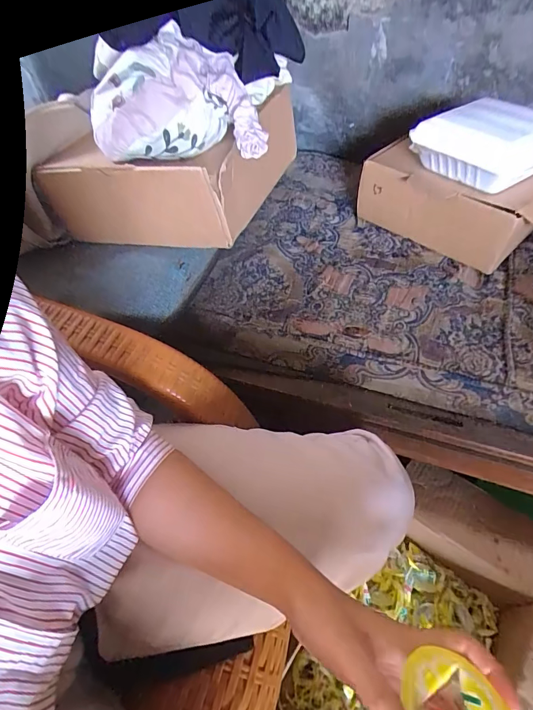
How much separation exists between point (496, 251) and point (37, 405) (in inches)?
24.05

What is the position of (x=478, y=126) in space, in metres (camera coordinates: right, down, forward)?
(0.314, -0.338, 0.579)

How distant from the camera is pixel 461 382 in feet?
1.671

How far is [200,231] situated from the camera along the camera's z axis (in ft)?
1.495

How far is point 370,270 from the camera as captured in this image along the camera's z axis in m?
0.621

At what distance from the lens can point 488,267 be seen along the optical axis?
600 millimetres

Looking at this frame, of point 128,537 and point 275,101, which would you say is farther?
point 275,101

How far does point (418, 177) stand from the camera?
0.617 m

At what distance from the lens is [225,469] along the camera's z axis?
1.269 feet

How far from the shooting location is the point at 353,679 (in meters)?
0.205

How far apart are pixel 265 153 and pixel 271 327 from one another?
23.6 cm

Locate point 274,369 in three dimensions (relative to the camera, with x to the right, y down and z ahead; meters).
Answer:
(0.012, 0.022, 0.583)

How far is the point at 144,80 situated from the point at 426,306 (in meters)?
0.454

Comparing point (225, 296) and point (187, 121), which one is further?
point (225, 296)

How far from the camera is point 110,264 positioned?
1.639ft

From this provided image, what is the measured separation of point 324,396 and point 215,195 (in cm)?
30.4

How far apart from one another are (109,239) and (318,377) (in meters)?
0.344

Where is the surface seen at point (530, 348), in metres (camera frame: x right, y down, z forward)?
(0.354, -0.008, 0.525)

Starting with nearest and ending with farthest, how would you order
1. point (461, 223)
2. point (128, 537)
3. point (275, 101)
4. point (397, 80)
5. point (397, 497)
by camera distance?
point (128, 537) → point (397, 497) → point (275, 101) → point (461, 223) → point (397, 80)

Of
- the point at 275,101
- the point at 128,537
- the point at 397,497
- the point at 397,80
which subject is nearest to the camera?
the point at 128,537

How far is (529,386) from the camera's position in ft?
1.614

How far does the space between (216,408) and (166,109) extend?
1.045 ft

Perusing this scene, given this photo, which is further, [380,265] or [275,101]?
[380,265]
